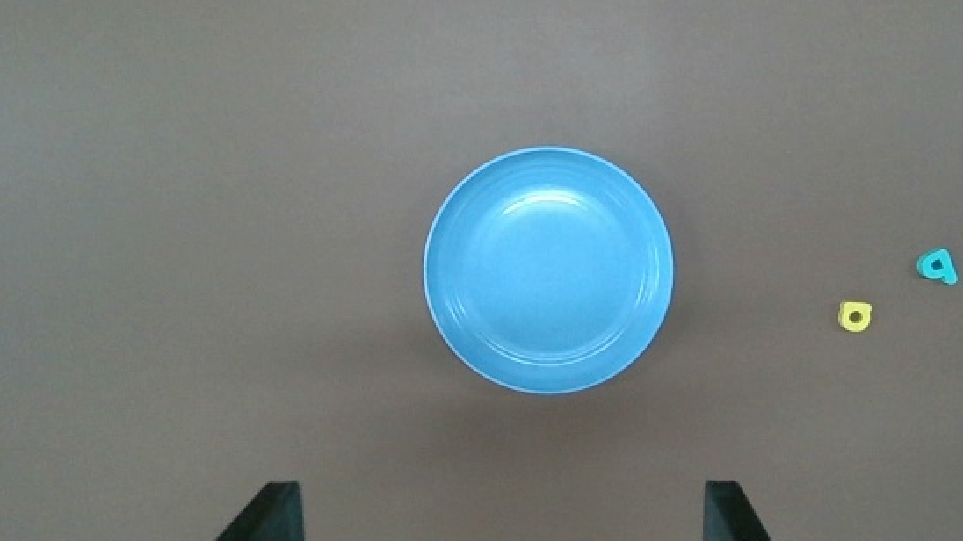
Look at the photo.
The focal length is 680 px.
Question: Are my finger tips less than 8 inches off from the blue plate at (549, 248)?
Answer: no

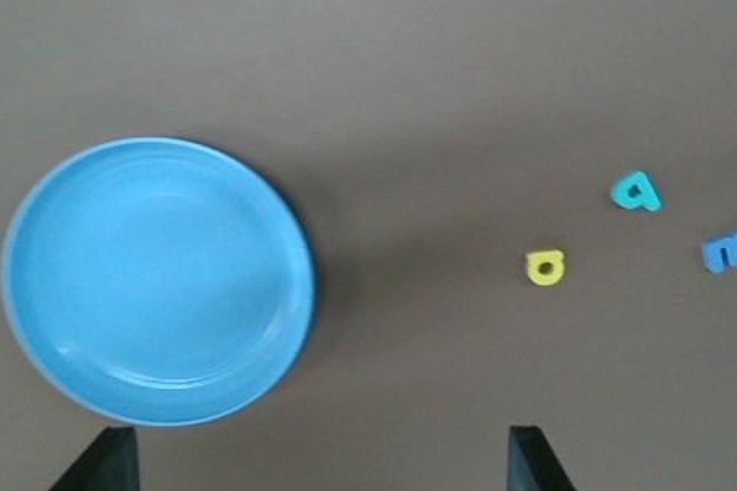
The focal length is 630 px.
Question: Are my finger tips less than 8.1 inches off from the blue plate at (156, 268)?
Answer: no

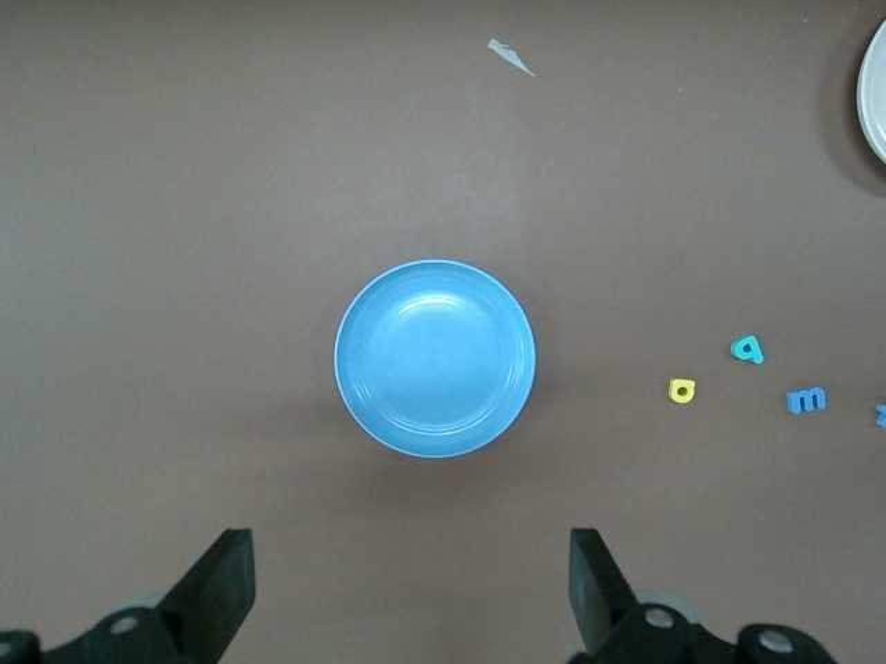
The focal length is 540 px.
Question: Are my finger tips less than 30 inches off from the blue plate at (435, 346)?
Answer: yes

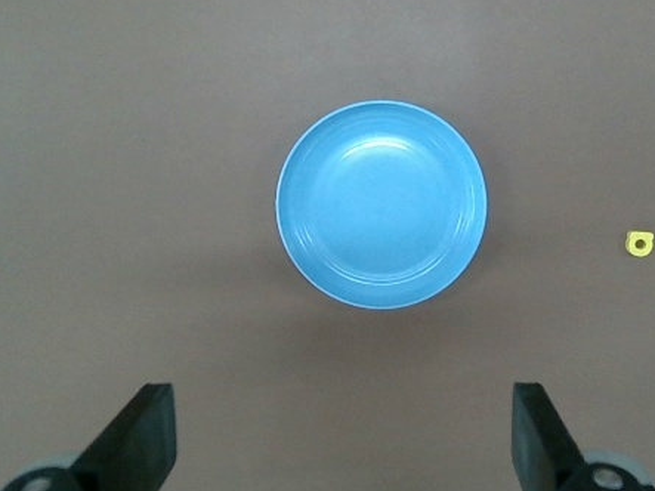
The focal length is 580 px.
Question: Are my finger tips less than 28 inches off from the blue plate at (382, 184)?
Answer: yes

